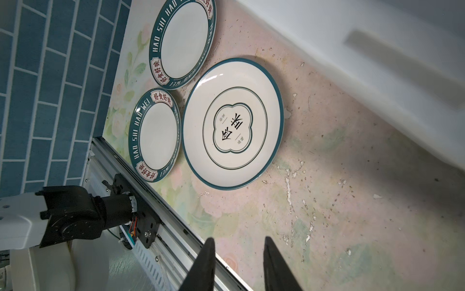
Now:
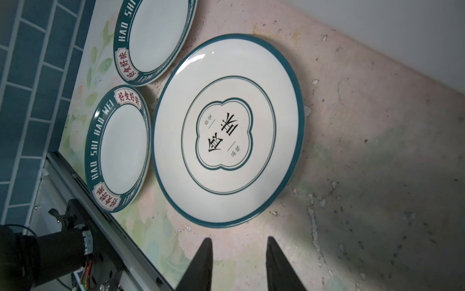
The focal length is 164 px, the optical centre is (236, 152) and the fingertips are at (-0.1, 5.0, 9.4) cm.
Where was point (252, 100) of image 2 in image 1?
[252, 105]
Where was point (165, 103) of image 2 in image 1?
[190, 104]
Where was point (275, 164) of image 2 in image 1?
[265, 150]
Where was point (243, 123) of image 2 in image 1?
[246, 121]
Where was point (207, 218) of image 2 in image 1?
[221, 184]
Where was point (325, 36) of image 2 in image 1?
[303, 63]
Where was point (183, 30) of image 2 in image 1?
[204, 49]
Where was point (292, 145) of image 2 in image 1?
[276, 138]
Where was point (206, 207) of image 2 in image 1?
[220, 177]
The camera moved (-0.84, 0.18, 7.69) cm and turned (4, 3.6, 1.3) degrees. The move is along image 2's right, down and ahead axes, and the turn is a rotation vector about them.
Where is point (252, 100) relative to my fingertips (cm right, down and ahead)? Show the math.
In image 1: (252, 105)
Lens distortion: small, but non-square pixels can throw off triangulation
Depth ≈ 16.6 cm
Right of the camera ≈ 1.6 cm
Down from the camera ≈ -4.9 cm
Offset = (right, down, depth) - fingertips = (1.6, -4.9, 16.6) - (-0.1, 5.0, 9.4) = (1.7, -9.9, 7.2) cm
Between the fingers? no
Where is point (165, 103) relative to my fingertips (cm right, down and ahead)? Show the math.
In image 1: (190, 104)
Lens distortion: small
Corrected for the turn = (190, 104) rotated by (-4, -3.6, -1.3) degrees = (179, 117)
Disparity in x = 179 - 165 = 14 px
Pixels from centre = 179 - 236 = -57 px
Depth = (focal length * move right - pixels from centre * move ahead) / disparity = (164 * (-0.84) - (-57) * 7.69) / 14 = (-137.76 - (-438.33)) / 14 = 300.57 / 14 = 21.5 cm
Right of the camera ≈ -9.4 cm
Down from the camera ≈ -6.0 cm
Offset = (right, down, depth) - fingertips = (-9.4, -6.0, 21.5) - (-0.1, 5.0, 9.4) = (-9.3, -11.0, 12.1) cm
Between the fingers? no
